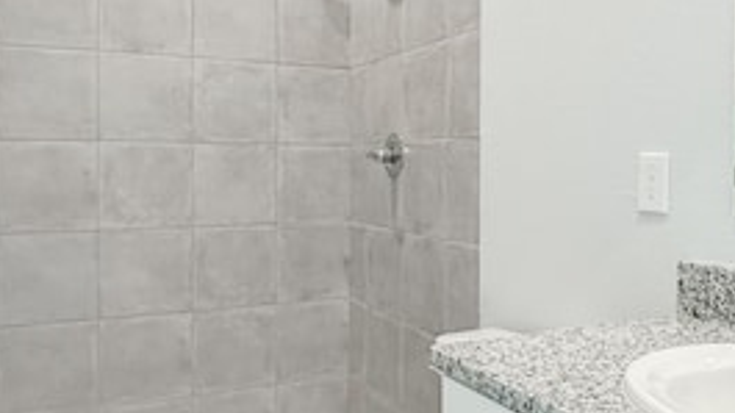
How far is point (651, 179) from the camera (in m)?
1.39
